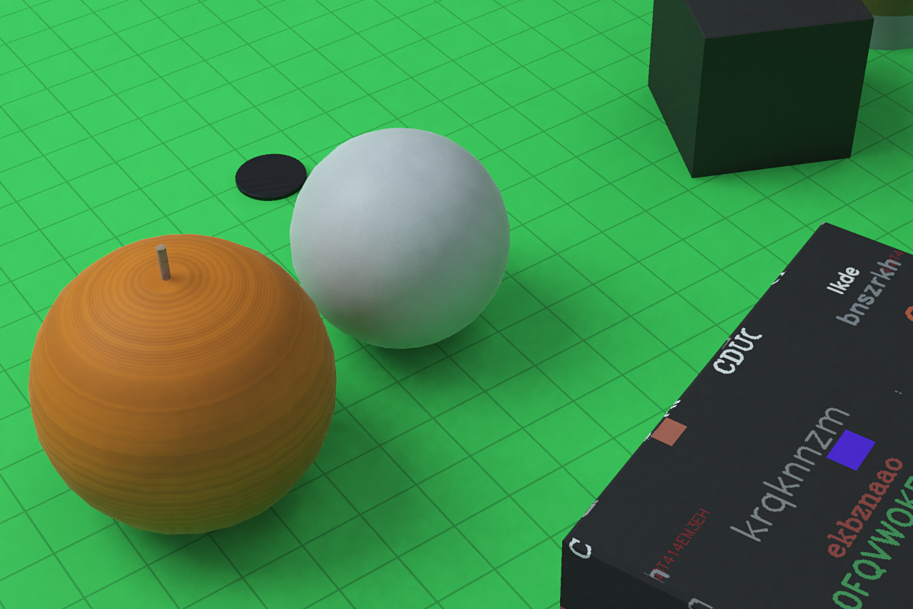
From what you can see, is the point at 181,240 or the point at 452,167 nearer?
the point at 181,240

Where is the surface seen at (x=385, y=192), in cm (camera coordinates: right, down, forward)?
(-2.0, -3.2, 48.0)

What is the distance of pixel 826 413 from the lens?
267 millimetres

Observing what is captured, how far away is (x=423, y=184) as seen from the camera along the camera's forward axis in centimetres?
48.2

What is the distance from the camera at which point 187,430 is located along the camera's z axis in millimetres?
420

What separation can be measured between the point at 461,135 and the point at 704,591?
38.0 cm

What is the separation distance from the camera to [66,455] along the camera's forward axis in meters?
0.432

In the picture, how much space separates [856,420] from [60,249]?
0.357 metres

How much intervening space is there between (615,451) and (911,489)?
0.236 meters

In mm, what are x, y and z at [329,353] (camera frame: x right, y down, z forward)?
(-34, 13, 454)

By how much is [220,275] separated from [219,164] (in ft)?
0.545

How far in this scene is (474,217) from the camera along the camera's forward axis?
48.7 centimetres

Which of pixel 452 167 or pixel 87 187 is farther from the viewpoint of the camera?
pixel 87 187

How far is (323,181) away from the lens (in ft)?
1.611

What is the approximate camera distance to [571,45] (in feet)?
2.126

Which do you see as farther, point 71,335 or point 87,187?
point 87,187

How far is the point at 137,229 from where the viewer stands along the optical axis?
0.570 m

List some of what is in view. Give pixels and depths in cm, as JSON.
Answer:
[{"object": "cube", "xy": [759, 80], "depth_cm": 56.1}]
